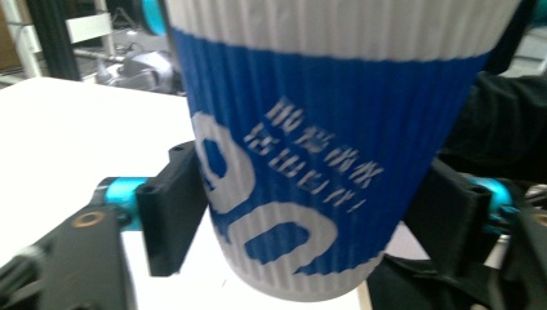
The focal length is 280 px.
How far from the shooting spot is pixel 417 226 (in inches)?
3.61

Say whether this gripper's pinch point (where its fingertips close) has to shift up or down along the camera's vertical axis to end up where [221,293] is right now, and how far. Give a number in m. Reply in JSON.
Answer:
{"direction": "down", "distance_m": 0.103}

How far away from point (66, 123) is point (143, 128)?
0.107 m

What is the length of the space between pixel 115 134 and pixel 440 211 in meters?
0.412

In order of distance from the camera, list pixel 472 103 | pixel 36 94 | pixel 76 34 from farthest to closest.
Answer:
pixel 76 34, pixel 36 94, pixel 472 103

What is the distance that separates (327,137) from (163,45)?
10.443 feet

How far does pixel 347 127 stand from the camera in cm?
6.2

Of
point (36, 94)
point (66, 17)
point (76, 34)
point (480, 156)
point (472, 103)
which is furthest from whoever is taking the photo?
point (76, 34)

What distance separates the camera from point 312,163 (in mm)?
68

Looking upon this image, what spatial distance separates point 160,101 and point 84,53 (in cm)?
233.2

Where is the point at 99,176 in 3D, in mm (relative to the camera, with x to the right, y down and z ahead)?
(-198, 24, 317)

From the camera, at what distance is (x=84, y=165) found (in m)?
0.328

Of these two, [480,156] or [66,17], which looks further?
[66,17]

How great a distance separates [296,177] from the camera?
71mm

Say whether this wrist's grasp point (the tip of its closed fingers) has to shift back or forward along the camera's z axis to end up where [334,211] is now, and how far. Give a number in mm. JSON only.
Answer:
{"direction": "back", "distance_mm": 50}

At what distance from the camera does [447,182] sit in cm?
7.9

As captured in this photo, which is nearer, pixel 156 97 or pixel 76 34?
pixel 156 97

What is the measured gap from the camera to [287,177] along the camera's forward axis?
7.1 centimetres

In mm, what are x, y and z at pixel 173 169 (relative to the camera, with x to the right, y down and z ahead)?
(-28, 4, 78)

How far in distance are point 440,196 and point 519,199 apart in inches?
0.79

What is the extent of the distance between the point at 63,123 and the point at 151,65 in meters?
1.551

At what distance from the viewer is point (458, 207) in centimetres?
7.5

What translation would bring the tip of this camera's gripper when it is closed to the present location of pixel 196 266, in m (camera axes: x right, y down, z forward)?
(-0.076, 0.088, 0.126)

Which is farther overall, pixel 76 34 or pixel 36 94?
pixel 76 34

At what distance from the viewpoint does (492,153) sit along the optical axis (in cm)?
28.4

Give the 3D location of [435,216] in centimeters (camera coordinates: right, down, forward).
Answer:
(4.8, 1.8, 8.3)

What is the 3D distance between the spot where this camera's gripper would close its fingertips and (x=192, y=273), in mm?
170
